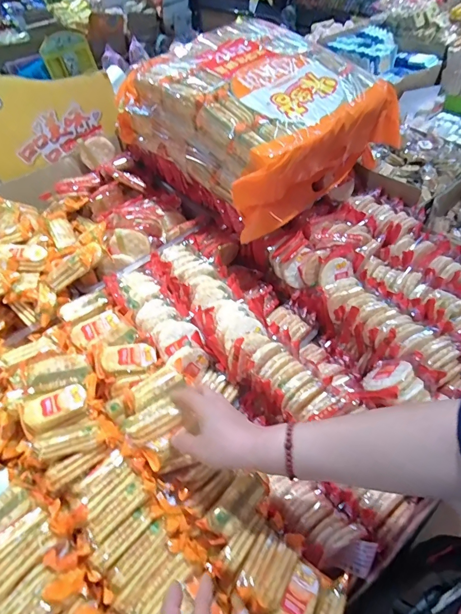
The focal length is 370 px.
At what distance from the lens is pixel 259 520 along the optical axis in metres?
0.442

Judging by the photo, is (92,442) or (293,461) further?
(92,442)

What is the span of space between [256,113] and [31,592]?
0.642 meters

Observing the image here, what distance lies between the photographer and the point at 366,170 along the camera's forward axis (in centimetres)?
71.4

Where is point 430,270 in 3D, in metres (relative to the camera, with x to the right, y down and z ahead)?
(0.338, -0.061, 0.622)

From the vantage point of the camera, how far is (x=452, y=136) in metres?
0.967

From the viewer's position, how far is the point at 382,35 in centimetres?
105.0

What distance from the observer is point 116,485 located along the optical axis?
0.415 m

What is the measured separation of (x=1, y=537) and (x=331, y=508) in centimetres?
38.0

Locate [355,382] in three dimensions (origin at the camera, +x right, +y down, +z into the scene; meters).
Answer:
(0.194, 0.116, 0.570)

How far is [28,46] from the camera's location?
6.764 feet

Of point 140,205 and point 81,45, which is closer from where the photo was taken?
point 140,205

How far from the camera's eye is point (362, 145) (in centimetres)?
64.0

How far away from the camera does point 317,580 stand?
16.13 inches

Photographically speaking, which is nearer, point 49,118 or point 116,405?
point 116,405

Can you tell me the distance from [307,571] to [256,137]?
556 mm

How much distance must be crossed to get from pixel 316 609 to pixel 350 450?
0.643 feet

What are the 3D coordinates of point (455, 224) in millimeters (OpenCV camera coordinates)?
(444, -164, 726)

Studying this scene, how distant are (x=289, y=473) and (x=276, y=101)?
1.705ft

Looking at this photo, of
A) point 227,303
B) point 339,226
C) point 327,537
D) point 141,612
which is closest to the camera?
point 141,612

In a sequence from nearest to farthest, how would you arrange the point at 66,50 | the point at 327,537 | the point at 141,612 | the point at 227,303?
the point at 141,612 < the point at 327,537 < the point at 227,303 < the point at 66,50

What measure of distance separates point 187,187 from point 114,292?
286 mm

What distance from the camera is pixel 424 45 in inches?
40.28
